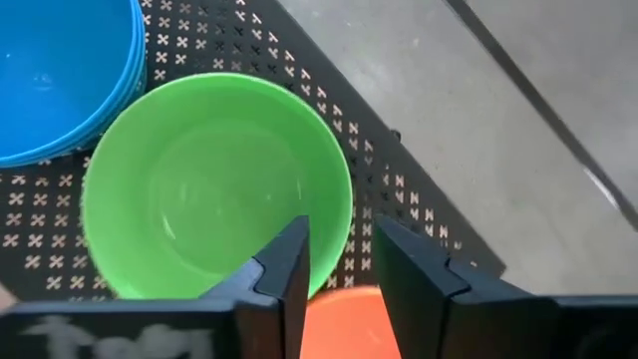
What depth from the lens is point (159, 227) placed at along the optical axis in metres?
0.181

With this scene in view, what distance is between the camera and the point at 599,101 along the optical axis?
1523 mm

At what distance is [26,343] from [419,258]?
67 millimetres

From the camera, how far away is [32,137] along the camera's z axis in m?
0.178

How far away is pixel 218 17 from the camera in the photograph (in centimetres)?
20.8

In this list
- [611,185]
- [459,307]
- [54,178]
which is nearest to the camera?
[459,307]

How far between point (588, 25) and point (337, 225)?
204.9 cm

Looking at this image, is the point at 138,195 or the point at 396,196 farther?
the point at 396,196

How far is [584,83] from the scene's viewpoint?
1.517m

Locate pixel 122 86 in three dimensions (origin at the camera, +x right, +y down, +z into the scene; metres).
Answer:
(-0.086, -0.040, 0.142)

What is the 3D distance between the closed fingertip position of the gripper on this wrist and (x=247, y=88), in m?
0.095

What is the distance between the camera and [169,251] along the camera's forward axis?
181 millimetres

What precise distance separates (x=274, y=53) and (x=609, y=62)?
2.027m

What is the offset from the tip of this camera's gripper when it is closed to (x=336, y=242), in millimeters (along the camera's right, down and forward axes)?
(-1, 15, 57)

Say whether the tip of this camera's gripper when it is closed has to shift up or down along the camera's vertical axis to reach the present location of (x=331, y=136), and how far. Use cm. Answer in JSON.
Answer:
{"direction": "up", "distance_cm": 3.9}

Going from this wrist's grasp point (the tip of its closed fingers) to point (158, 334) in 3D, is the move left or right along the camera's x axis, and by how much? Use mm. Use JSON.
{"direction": "left", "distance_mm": 27}

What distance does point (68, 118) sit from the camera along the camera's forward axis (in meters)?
0.185

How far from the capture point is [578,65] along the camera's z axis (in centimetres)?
152.1

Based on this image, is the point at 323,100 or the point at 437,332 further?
the point at 323,100

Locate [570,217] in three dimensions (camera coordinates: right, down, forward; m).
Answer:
(1.118, 0.178, 1.423)

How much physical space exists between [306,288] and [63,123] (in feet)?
0.594

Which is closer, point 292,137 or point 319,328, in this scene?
point 319,328

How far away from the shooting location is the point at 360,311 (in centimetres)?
16.0

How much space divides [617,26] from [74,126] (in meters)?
2.258

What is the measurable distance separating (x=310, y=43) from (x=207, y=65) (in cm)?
6.9

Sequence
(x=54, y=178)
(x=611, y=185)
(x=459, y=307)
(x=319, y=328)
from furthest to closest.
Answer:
1. (x=611, y=185)
2. (x=54, y=178)
3. (x=319, y=328)
4. (x=459, y=307)

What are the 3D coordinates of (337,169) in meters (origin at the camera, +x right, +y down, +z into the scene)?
(0.010, -0.004, 0.170)
